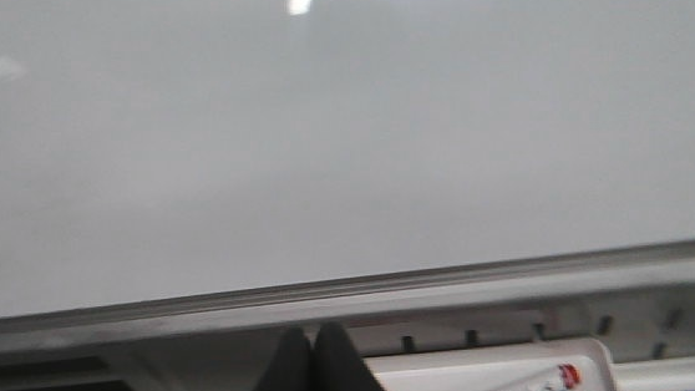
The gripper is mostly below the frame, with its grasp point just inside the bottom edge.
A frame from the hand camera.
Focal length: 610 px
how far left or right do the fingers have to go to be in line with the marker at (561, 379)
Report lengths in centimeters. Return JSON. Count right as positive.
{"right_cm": 16}

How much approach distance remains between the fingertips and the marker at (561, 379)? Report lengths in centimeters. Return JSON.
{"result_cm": 23}

